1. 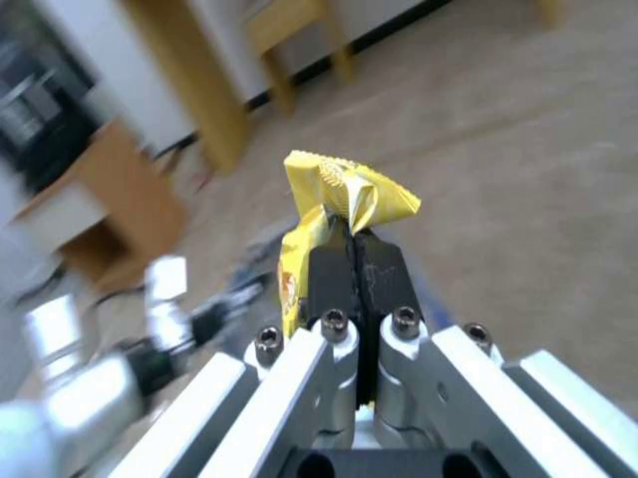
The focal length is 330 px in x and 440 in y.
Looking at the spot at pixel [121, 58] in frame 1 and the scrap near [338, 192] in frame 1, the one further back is the spot at pixel [121, 58] in frame 1.
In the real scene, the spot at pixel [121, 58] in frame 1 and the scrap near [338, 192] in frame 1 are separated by 2219 mm, point to point.
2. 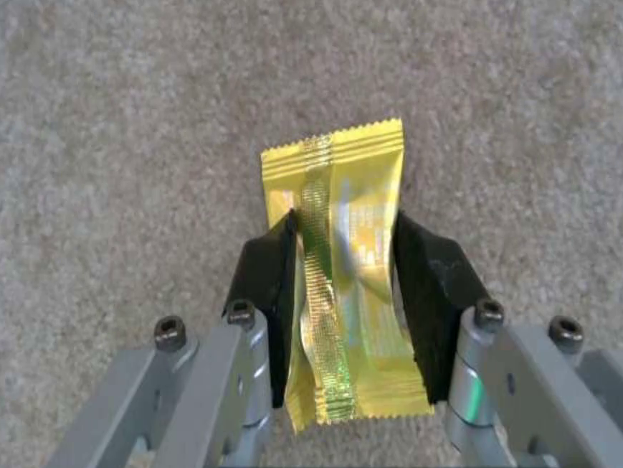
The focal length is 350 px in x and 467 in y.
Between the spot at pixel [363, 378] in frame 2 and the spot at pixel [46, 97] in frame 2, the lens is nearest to the spot at pixel [363, 378] in frame 2.
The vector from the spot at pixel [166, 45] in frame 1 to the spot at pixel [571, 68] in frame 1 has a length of 1430 mm.
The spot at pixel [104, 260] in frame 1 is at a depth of 1514 mm.
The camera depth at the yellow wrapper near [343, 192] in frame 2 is 123 mm.
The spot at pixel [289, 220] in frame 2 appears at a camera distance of 118 mm.
